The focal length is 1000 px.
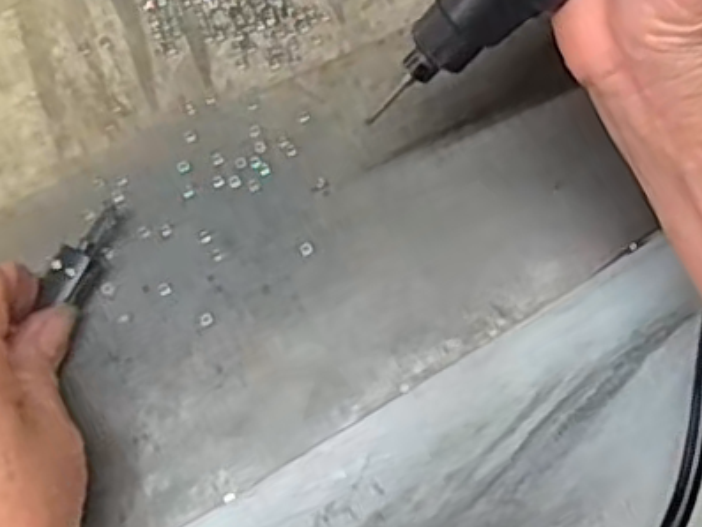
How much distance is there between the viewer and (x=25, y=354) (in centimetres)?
32.6

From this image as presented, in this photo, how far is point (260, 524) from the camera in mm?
322

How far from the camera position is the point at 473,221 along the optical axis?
351mm

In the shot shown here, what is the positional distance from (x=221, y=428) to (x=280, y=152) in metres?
0.096

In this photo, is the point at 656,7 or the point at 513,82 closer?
the point at 656,7

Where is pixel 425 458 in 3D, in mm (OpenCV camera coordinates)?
(24, 61, 324)

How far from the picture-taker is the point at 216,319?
351 mm

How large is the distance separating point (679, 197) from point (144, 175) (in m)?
0.190

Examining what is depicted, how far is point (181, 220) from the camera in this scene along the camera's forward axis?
0.360 m

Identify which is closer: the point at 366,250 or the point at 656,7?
the point at 656,7

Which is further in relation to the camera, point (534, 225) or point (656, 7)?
point (534, 225)

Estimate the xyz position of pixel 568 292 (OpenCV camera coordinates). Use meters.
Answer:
(0.073, 0.010, 0.334)

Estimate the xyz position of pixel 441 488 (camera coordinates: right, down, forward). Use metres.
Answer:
(0.029, 0.069, 0.321)

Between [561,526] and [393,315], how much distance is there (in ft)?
0.282

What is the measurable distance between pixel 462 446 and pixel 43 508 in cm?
12.3

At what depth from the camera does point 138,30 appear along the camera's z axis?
0.381m

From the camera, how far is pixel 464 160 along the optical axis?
1.168ft

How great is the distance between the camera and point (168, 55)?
1.236 feet

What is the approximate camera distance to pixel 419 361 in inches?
13.36

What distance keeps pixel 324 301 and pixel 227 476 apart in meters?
0.063

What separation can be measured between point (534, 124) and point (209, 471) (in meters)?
0.160
